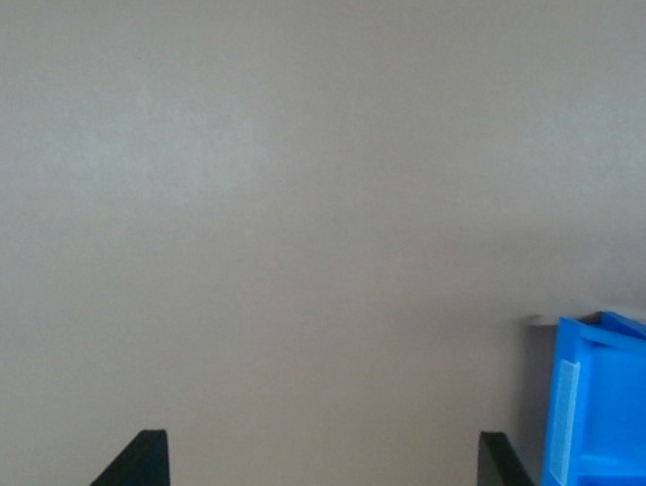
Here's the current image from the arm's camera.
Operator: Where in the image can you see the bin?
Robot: <571, 396>
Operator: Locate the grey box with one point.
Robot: Can't see any grey box
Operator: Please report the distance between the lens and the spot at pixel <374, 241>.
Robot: Around 635 millimeters
